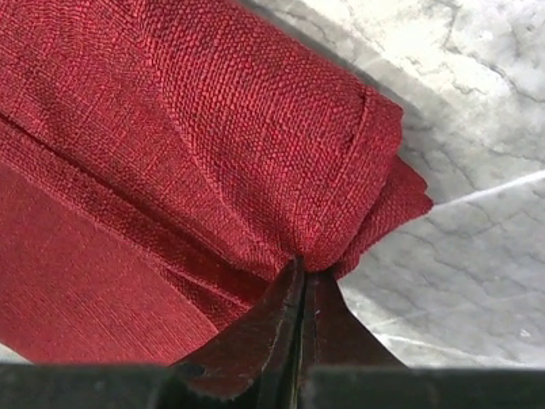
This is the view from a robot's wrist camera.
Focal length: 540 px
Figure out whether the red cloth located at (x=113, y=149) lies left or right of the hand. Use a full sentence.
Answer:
The red cloth located at (x=113, y=149) is positioned to the gripper's left.
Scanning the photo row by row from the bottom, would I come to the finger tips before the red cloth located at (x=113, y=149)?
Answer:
Yes.
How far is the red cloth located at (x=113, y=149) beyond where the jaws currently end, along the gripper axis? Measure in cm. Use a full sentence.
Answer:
In the gripper's forward direction, the gap from the tips to the red cloth located at (x=113, y=149) measures 2.1 centimetres.
